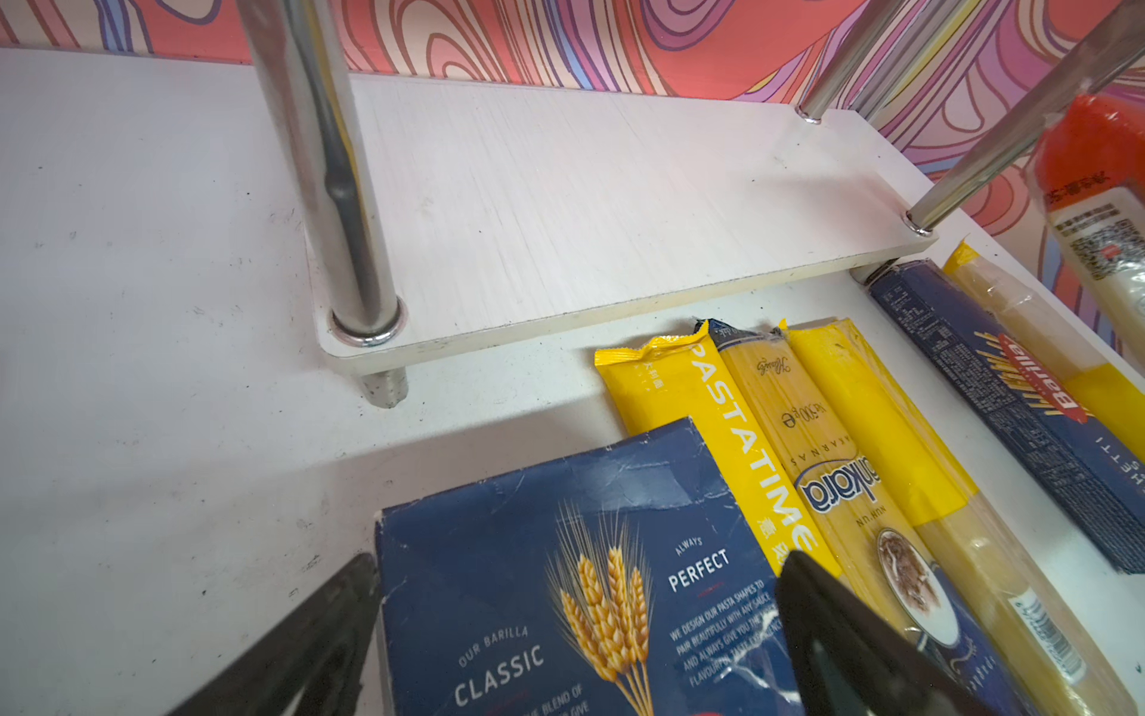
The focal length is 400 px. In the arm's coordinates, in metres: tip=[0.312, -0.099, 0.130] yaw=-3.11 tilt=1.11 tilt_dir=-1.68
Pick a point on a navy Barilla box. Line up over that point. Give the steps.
Navy Barilla box: pixel (558, 589)
Where the gripper would land: (534, 608)
Offset right in the picture ≈ 0.007 m
Offset up in the picture ≈ 0.005 m
Picture right, in the arm's axes = (cos(yaw), sin(yaw)) = (cos(-3.11), sin(-3.11)) = (-1.000, -0.032)
Picture up, in the arm's axes = (-sin(yaw), cos(yaw)) = (0.032, -1.000)
Move = offset right × picture right + offset up × picture up = 0.007 × (-1.000, -0.032) + 0.005 × (0.032, -1.000) = (-0.007, -0.005) m
New position = tip + move = (0.312, -0.099) + (-0.007, -0.005) = (0.305, -0.104) m
Length of the move = √((-0.007)² + (-0.005)²) = 0.009 m
Lined up to begin with (within 0.02 m)? 0.009 < 0.02, so yes
